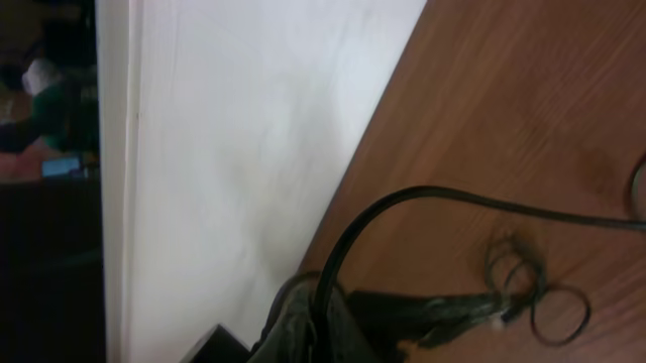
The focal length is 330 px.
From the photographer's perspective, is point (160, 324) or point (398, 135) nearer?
point (398, 135)

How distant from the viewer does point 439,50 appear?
1.526 ft

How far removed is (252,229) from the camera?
0.593m

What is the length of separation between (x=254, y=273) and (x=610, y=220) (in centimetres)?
59.0

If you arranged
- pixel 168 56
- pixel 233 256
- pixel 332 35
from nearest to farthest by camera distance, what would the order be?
pixel 168 56 → pixel 332 35 → pixel 233 256

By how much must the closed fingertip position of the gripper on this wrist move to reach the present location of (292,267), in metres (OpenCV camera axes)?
(-0.066, 0.171, 0.682)

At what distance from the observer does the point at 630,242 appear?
326mm

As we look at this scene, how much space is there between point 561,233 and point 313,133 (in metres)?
0.351

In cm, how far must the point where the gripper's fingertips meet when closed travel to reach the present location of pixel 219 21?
32.8

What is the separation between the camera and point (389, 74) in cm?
52.8

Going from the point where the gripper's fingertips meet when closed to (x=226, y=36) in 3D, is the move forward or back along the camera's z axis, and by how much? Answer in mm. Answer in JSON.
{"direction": "forward", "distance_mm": 254}

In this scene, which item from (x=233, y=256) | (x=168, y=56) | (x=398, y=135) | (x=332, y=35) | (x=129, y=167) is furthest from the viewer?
(x=233, y=256)

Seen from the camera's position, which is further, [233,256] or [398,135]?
[233,256]

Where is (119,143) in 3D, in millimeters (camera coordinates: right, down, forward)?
(-232, -43, 376)

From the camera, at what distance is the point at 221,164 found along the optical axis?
1.497 feet

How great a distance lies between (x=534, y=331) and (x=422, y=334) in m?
0.314

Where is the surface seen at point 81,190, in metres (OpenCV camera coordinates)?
(-0.820, 0.032, 1.114)

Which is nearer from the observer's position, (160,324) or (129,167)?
(129,167)

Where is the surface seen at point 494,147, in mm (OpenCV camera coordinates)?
(224, -43, 419)

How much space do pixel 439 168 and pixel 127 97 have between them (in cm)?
40.8

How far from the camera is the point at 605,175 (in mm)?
337

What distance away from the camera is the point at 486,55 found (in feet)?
1.369

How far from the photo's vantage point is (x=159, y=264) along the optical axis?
514 mm

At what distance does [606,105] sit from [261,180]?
438mm

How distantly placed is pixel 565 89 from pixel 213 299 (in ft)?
2.218

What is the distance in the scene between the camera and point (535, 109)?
1.246 feet

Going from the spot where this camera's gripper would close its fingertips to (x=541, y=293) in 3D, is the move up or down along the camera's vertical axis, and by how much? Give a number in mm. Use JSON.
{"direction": "down", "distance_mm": 102}
